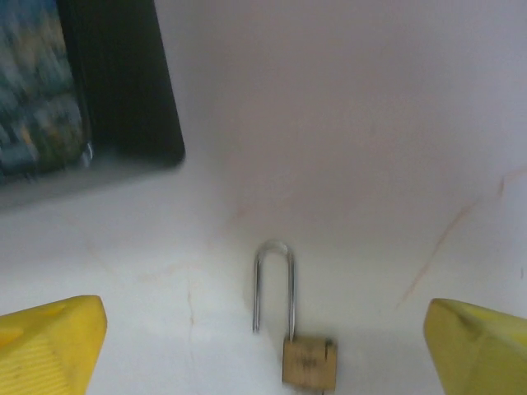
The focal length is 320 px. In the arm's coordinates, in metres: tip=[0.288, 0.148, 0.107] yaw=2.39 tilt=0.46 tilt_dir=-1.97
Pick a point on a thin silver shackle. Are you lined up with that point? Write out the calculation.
Thin silver shackle: at (274, 284)
Where the gripper would land: (293, 249)
Error right in the picture ≈ -0.011 m
Error up in the picture ≈ -0.022 m
Picture right, in the arm's axes = (cos(yaw), sin(yaw)) = (cos(2.39), sin(2.39)) = (-0.731, 0.683)
Picture up, in the arm's axes = (-sin(yaw), cos(yaw)) = (-0.683, -0.731)
Move = error right · picture right + error up · picture up = -0.011 · (-0.731, 0.683) + (-0.022) · (-0.683, -0.731) = (0.023, 0.009) m
New position = tip + move = (0.288, 0.148) + (0.023, 0.009) = (0.311, 0.157) m
Length of the move = √(0.023² + 0.009²) = 0.025 m
Lined up (within 0.02 m)? 0.025 ≥ 0.02, so no
